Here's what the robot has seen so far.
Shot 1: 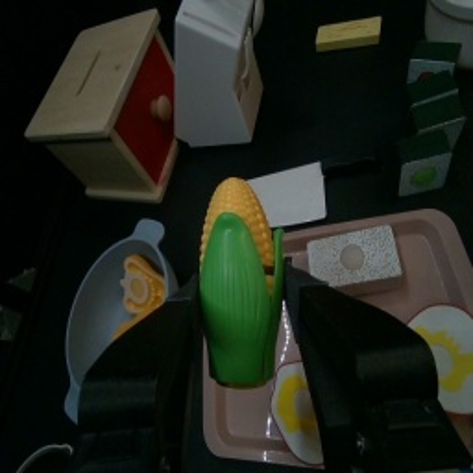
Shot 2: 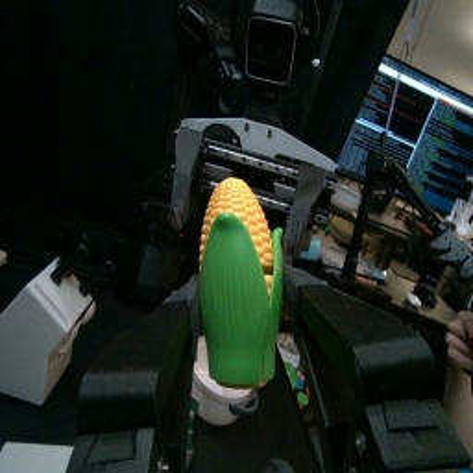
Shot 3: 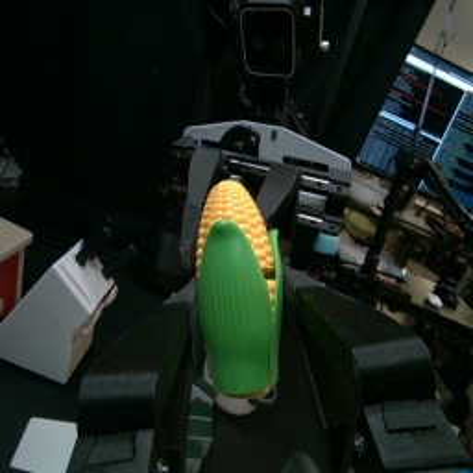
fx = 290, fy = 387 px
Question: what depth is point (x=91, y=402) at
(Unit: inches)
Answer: 2.7

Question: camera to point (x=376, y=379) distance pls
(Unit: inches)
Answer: 2.8

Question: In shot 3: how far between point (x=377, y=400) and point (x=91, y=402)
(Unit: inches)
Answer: 2.8

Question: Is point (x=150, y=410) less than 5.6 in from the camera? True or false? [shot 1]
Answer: True.

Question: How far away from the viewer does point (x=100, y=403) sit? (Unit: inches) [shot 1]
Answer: 2.7

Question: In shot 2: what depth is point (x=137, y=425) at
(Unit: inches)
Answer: 2.7

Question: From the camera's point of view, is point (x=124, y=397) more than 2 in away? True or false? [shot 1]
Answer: True.

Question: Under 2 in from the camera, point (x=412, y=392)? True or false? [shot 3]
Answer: False.

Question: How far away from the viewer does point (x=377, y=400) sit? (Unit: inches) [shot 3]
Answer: 2.8

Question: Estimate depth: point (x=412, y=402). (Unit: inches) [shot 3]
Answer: 2.8

